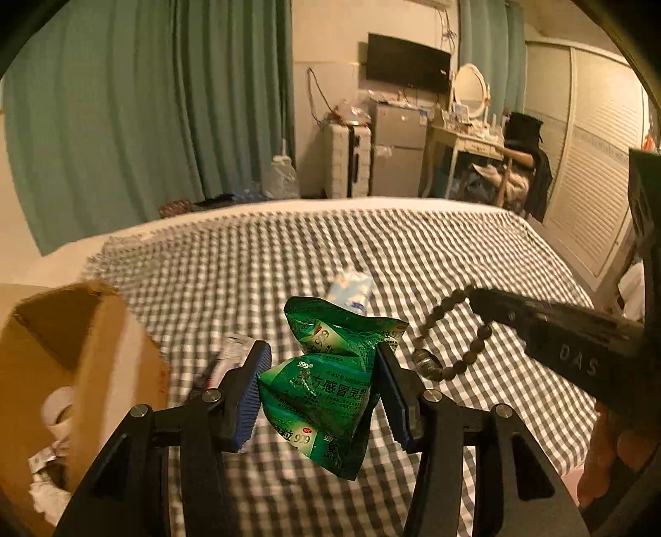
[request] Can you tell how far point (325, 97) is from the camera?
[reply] Estimated at 155.7cm.
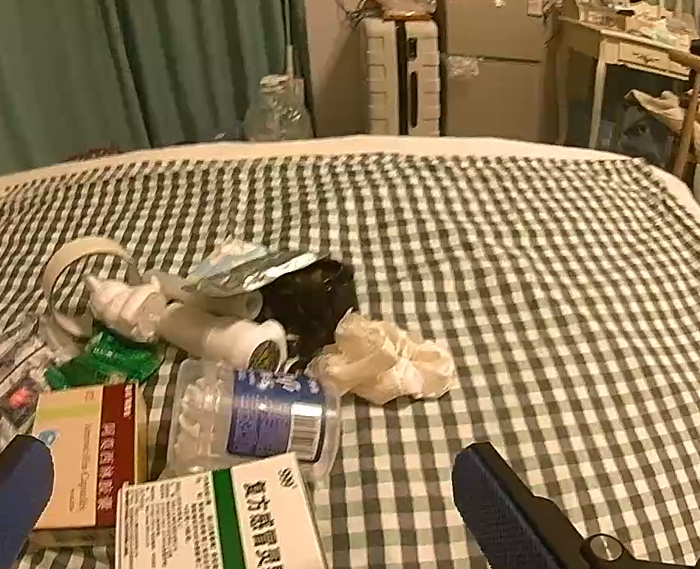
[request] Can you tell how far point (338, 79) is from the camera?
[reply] Estimated at 199.7cm.
